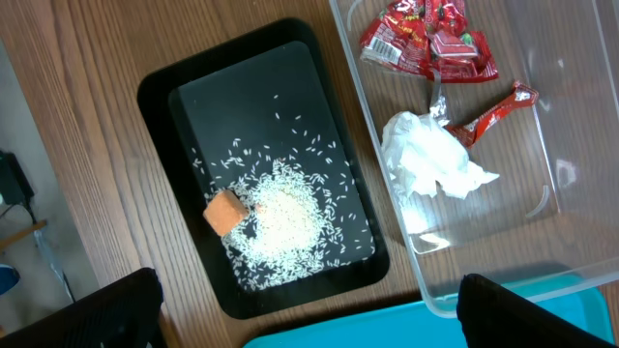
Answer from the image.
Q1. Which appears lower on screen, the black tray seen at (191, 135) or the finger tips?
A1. The finger tips.

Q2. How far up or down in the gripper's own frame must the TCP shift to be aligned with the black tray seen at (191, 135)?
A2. Down 4.1 cm.

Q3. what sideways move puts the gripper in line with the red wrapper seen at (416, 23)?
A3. Right 9.9 cm.

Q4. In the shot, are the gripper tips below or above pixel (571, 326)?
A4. Above.

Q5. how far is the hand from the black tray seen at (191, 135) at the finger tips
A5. 29.2 cm.

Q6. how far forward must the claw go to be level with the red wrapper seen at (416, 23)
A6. 25.6 cm.

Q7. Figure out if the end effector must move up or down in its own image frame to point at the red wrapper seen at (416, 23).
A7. Up.

